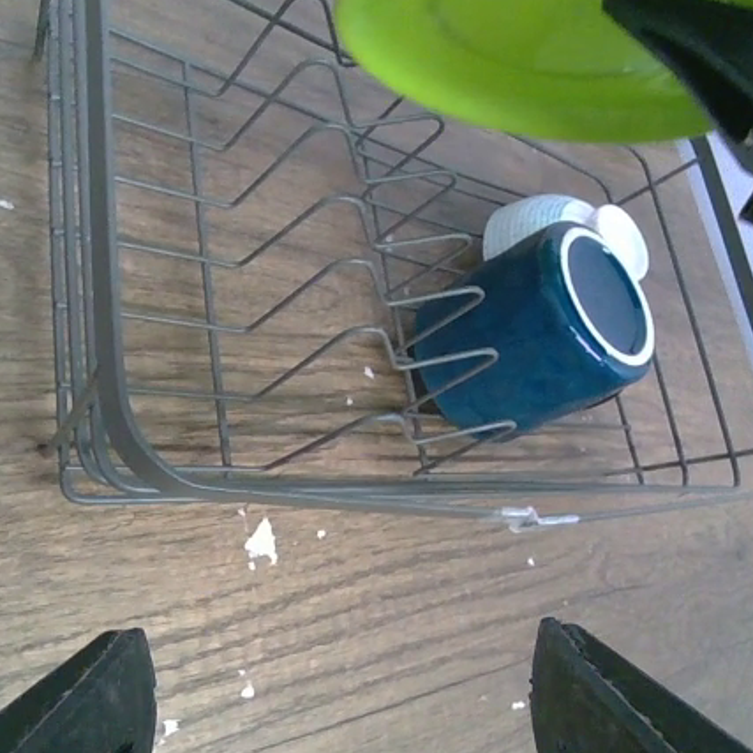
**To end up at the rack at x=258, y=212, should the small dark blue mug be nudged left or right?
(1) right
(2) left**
(2)

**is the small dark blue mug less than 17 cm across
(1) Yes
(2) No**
(1)

